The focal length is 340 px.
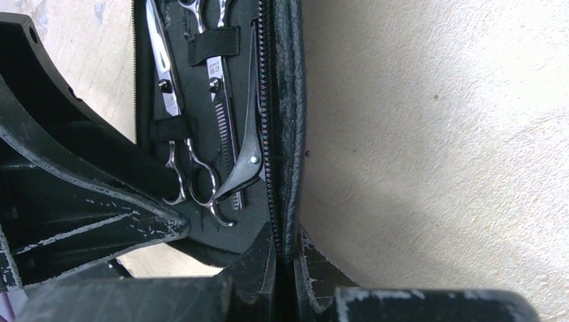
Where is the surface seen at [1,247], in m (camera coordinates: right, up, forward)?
(-0.115, -0.035, 0.137)

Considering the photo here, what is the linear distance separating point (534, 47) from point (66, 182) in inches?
7.63

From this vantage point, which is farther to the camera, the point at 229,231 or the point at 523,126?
the point at 229,231

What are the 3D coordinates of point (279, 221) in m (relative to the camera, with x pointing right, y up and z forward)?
(-0.002, -0.019, 0.108)

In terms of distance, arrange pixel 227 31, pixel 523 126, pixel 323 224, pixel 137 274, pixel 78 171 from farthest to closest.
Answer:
pixel 137 274 → pixel 227 31 → pixel 323 224 → pixel 78 171 → pixel 523 126

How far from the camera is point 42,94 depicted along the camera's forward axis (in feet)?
0.549

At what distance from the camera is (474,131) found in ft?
0.430

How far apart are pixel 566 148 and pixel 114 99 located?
288 millimetres

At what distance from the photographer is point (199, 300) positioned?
0.031m

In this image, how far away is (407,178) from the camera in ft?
0.479

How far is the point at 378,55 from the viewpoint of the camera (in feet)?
0.500

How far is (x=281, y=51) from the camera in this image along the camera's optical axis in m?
0.106

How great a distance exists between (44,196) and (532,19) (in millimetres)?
206

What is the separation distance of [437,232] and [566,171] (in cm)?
4.9

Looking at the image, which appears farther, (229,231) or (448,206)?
(229,231)

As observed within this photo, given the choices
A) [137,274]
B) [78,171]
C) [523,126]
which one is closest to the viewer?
[523,126]

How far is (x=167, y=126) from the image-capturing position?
0.221 meters

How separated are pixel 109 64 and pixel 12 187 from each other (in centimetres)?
16.7

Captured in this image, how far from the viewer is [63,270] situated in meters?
0.160

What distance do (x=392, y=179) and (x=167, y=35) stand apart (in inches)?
6.67

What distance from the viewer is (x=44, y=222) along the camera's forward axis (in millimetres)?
153

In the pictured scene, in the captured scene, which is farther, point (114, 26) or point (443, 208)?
point (114, 26)

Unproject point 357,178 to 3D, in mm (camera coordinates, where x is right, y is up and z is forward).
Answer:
(34, -9, 159)
